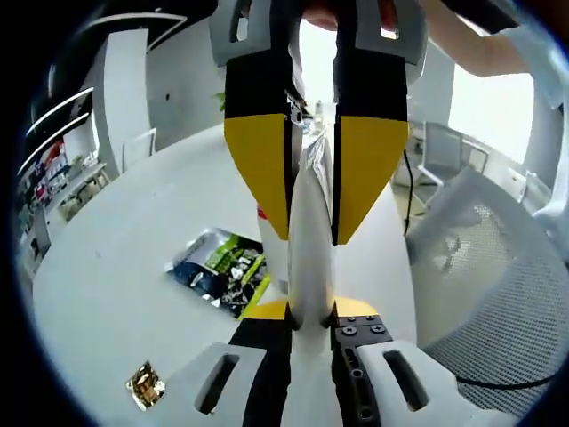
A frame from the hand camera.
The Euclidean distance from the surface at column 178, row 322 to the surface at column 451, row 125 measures 280.9 centimeters.
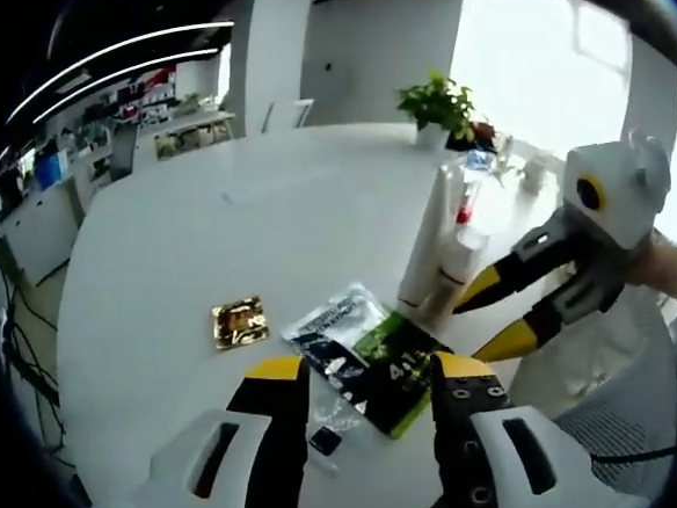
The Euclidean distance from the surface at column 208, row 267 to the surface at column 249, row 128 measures 250.2 centimeters.
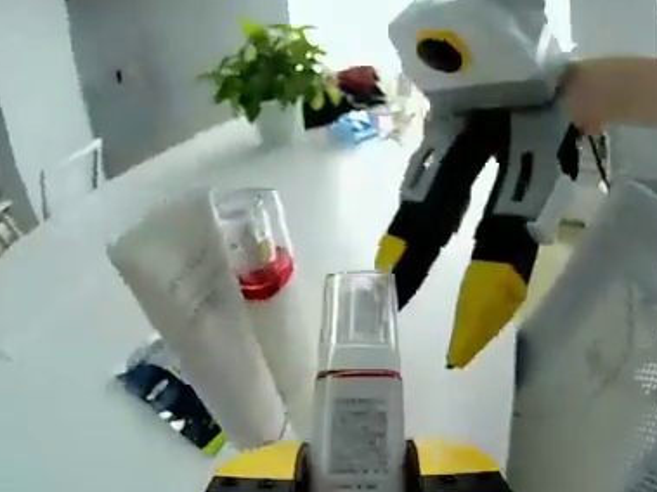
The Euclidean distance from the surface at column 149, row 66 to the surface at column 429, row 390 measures 298.8 centimeters.
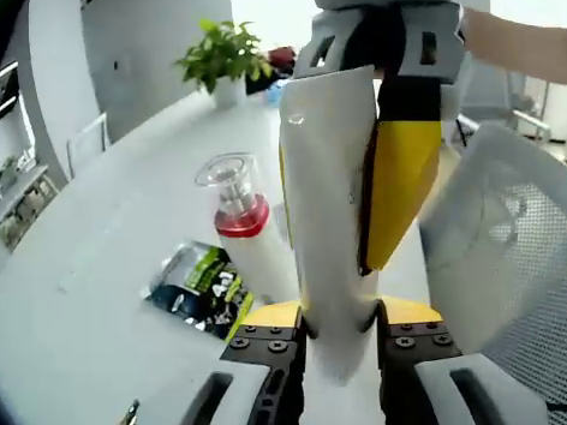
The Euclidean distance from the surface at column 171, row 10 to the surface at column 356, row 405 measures 281.0 centimeters.
